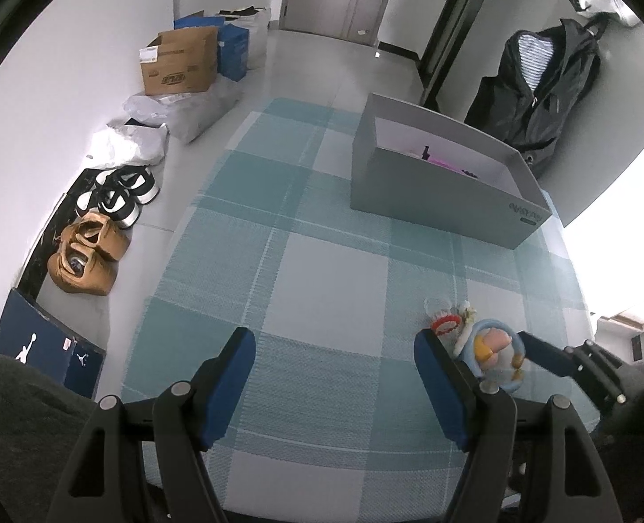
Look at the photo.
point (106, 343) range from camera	0.468 metres
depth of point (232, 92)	0.899 metres
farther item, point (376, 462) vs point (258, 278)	Point (258, 278)
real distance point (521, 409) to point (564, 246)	0.335 metres
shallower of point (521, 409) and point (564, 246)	Point (521, 409)
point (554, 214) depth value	0.287 metres
